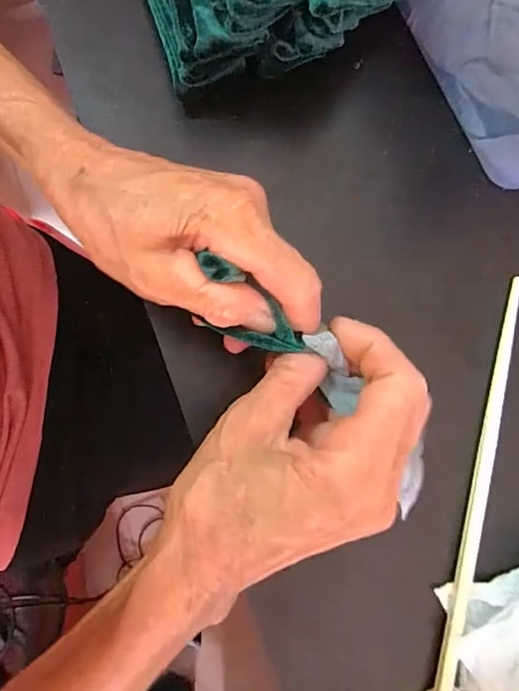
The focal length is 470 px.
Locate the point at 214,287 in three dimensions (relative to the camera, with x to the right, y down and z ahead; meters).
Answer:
(-0.020, -0.026, 0.187)

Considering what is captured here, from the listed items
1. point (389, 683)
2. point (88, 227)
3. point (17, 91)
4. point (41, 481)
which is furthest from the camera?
point (41, 481)

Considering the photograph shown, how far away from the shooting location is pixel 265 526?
0.183m

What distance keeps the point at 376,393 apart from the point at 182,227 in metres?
0.097

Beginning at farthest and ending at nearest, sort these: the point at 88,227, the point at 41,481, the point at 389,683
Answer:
the point at 41,481 > the point at 389,683 > the point at 88,227

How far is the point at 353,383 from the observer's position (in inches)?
8.76

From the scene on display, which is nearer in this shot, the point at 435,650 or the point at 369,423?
the point at 369,423

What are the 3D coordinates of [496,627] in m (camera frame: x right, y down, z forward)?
(0.106, 0.127, 0.261)

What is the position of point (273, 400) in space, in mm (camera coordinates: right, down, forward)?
(3, 20, 201)

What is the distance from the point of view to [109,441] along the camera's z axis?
51.0 cm

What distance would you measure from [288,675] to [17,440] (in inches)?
9.91

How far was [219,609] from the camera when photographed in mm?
205

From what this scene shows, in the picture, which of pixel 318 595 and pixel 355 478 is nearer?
pixel 355 478

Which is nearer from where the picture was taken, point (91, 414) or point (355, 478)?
point (355, 478)

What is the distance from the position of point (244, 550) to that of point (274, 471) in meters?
0.031

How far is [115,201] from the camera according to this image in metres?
0.175

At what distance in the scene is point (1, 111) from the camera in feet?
0.639

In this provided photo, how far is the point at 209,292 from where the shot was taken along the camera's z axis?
0.187 meters

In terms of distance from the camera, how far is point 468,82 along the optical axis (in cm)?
27.0

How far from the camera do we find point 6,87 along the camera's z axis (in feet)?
0.659

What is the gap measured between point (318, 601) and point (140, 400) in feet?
0.958

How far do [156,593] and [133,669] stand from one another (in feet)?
0.110

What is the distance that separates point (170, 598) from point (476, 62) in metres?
0.303
